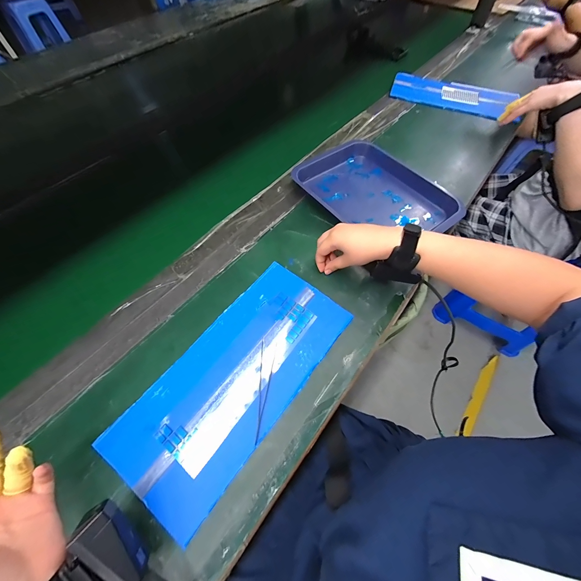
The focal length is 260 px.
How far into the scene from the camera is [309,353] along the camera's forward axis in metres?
0.368

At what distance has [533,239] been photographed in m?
0.737

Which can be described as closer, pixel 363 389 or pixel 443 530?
pixel 443 530

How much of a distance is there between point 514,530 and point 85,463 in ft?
1.336

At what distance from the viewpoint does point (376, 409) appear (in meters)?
1.023

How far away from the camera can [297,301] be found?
40.2 cm

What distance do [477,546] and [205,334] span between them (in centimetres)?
33.4

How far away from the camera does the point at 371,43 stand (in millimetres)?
960

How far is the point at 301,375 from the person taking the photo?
0.353m

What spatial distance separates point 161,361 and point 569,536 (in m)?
0.401

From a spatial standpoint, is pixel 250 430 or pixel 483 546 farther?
pixel 250 430

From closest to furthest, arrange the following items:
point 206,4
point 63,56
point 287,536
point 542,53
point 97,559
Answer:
1. point 97,559
2. point 287,536
3. point 542,53
4. point 63,56
5. point 206,4

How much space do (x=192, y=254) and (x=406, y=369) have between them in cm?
98.9

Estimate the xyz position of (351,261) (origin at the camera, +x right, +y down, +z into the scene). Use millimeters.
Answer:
(88, -42, 383)

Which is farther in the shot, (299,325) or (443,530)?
(299,325)

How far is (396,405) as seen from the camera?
1032 mm

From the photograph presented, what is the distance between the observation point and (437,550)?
0.161 meters

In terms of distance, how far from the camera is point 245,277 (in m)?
0.435

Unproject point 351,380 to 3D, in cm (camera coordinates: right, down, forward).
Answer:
(8.3, 12.1, 35.6)

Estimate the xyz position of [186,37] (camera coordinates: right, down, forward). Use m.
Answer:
(-0.398, -0.965, 1.007)

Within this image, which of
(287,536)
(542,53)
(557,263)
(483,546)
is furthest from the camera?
(542,53)

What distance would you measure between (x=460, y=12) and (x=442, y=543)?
1874mm

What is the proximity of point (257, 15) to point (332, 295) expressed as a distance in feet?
4.675
